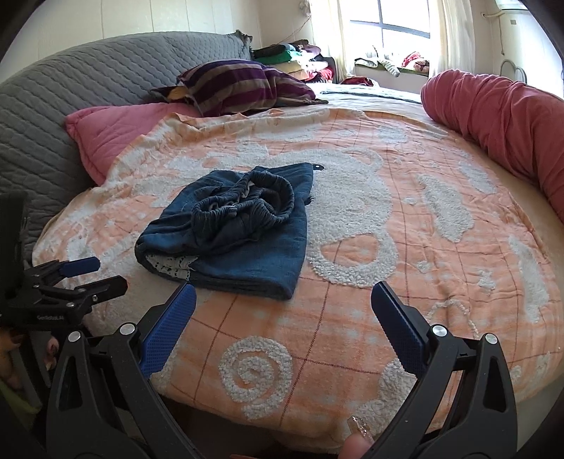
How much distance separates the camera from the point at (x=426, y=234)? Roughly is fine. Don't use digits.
twenty-three centimetres
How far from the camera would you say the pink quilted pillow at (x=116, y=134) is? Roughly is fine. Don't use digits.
forty-eight centimetres
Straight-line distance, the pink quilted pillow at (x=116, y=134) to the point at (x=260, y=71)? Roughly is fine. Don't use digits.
sixty-one centimetres
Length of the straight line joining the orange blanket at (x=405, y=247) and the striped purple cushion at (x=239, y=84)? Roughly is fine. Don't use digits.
seventy-seven centimetres
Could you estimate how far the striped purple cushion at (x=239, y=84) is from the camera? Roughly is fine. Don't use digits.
sixty-eight centimetres
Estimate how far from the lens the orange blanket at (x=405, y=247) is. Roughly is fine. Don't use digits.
twenty-two centimetres
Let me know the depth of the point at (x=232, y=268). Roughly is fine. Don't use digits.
twenty centimetres
